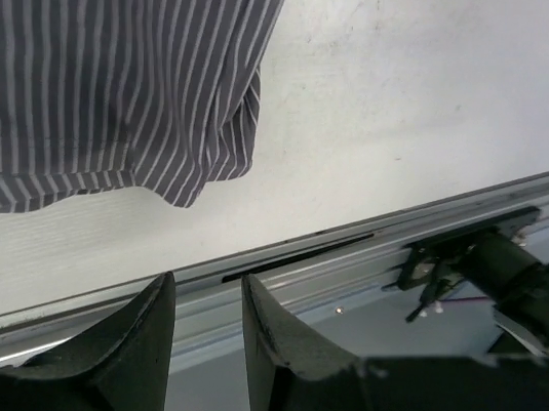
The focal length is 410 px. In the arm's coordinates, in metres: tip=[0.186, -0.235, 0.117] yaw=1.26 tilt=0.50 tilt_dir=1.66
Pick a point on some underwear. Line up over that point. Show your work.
Underwear: at (72, 86)
Where the gripper would land: (143, 174)
Offset right in the image ≈ -0.023 m
Offset up in the image ≈ 0.047 m
Image right, in the arm's axes = (cos(yaw), sin(yaw)) = (cos(1.26), sin(1.26)) = (0.306, 0.952)
Image up, in the arm's axes = (-sin(yaw), cos(yaw)) = (-0.952, 0.306)
Move = offset right × image right + offset up × image up = -0.023 × (0.306, 0.952) + 0.047 × (-0.952, 0.306) = (-0.052, -0.008) m
New position = tip + move = (0.186, -0.235) + (-0.052, -0.008) = (0.134, -0.243) m
Distance to move = √((-0.052)² + (-0.008)²) = 0.053 m
Already lined up (within 0.02 m)? 0.053 ≥ 0.02, so no
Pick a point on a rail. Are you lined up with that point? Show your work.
Rail: at (328, 260)
Where the gripper would land: (143, 174)
Offset right in the image ≈ 0.160 m
Offset up in the image ≈ -0.144 m
Image right, in the arm's axes = (cos(yaw), sin(yaw)) = (cos(1.26), sin(1.26)) = (0.306, 0.952)
Image up, in the arm's axes = (-sin(yaw), cos(yaw)) = (-0.952, 0.306)
Move = offset right × image right + offset up × image up = 0.160 × (0.306, 0.952) + (-0.144) × (-0.952, 0.306) = (0.186, 0.108) m
New position = tip + move = (0.186, -0.235) + (0.186, 0.108) = (0.372, -0.127) m
Distance to move = √(0.186² + 0.108²) = 0.215 m
Lined up (within 0.02 m)? 0.215 ≥ 0.02, so no
